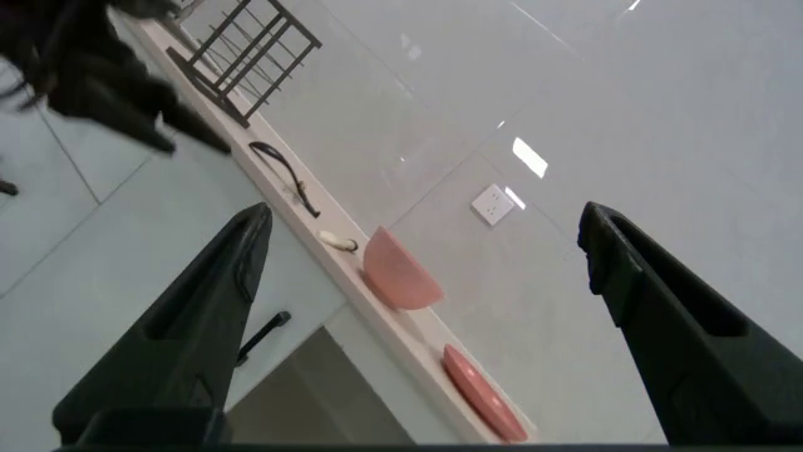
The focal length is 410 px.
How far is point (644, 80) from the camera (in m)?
1.093
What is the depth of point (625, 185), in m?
1.054
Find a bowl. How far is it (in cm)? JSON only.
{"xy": [399, 281], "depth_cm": 56.5}
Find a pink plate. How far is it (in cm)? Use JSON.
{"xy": [486, 402], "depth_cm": 53.0}
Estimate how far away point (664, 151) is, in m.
1.047
